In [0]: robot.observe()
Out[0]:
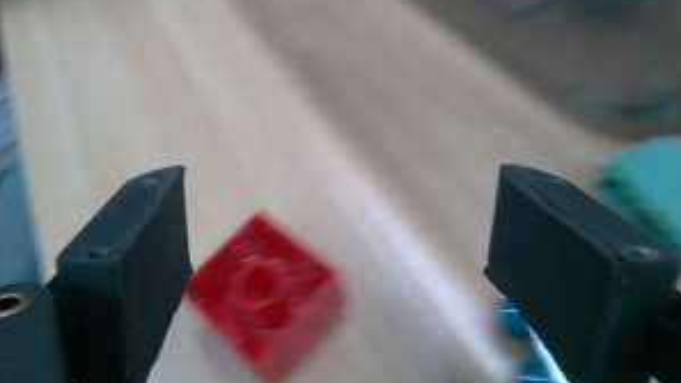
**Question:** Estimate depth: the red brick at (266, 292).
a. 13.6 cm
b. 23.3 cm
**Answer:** a. 13.6 cm

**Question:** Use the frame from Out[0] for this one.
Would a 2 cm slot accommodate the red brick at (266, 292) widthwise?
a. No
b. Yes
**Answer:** a. No

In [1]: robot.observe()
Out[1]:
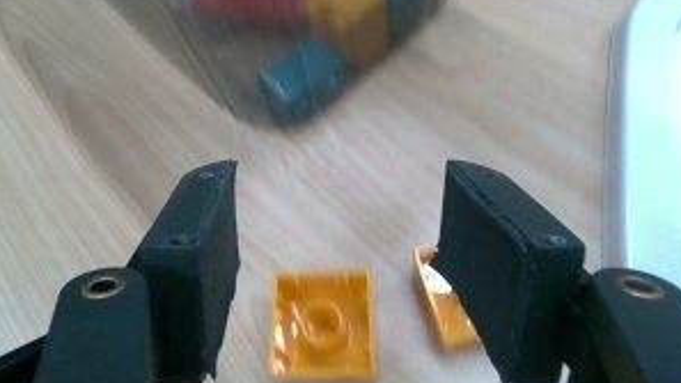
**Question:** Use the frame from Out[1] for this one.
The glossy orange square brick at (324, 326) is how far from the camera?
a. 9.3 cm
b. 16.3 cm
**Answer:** b. 16.3 cm

